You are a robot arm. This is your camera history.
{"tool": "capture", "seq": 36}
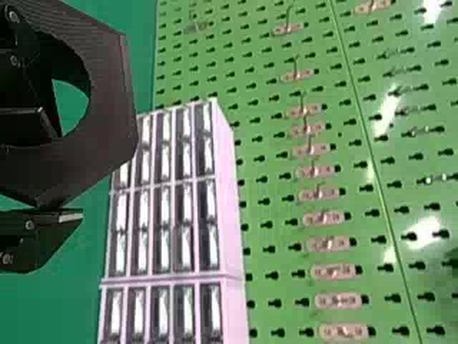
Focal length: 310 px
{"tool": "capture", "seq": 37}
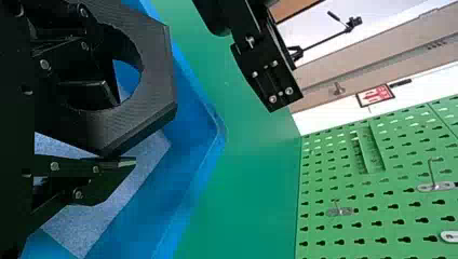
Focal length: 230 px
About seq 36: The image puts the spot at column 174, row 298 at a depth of 47.0 cm.
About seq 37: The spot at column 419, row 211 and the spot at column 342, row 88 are 114.2 cm apart.
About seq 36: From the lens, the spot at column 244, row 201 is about 67.4 cm away.
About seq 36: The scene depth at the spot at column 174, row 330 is 45.2 cm.
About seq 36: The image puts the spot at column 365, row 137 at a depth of 65.2 cm.
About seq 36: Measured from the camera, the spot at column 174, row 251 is 49.9 cm away.
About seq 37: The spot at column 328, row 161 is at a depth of 90.7 cm.
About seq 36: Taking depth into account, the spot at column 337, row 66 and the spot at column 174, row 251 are 55.6 cm apart.
